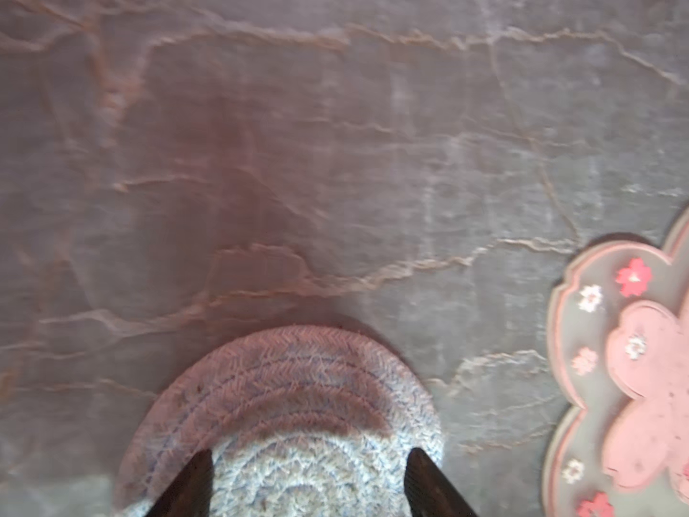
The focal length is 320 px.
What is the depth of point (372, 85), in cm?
10.3
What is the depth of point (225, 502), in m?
0.096
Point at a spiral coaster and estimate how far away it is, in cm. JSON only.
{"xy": [308, 410], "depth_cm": 9.7}
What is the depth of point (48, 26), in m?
0.085
